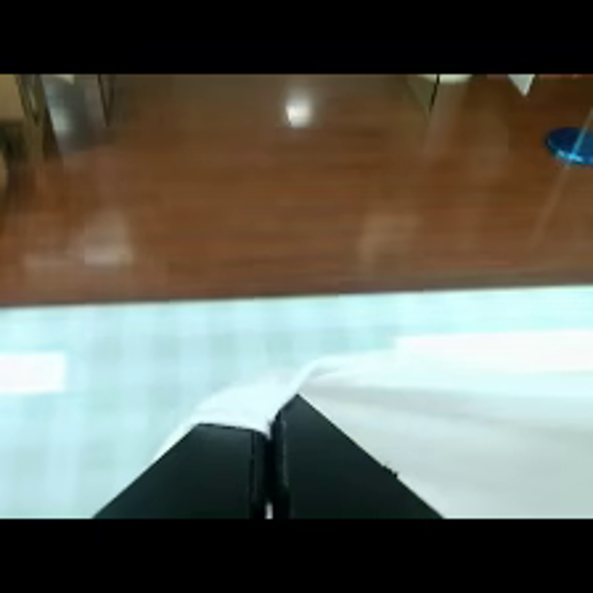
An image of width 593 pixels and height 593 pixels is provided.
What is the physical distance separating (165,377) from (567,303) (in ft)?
1.943

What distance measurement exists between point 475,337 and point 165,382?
0.430 metres

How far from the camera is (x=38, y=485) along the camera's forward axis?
71.6cm

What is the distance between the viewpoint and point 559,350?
34.56 inches

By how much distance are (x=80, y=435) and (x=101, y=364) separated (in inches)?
4.15

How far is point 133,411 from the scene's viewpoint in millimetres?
782

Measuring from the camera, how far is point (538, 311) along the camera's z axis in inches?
36.39

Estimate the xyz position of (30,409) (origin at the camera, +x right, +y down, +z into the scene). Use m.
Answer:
(-0.302, 0.126, 0.780)

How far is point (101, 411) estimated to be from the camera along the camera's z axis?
30.74 inches

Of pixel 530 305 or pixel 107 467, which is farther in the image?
pixel 530 305

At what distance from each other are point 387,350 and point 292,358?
0.132 m

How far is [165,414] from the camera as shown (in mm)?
782

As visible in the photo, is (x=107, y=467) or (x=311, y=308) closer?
(x=107, y=467)

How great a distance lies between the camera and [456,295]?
0.940 metres

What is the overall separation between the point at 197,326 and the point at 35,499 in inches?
11.72

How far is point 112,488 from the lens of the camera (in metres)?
0.713

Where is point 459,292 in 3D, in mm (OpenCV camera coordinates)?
(272, -21, 943)

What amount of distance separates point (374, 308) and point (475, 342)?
14.7 centimetres

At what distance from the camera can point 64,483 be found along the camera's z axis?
0.719 m

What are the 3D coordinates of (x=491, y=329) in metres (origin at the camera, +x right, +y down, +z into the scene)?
(0.304, 0.033, 0.899)
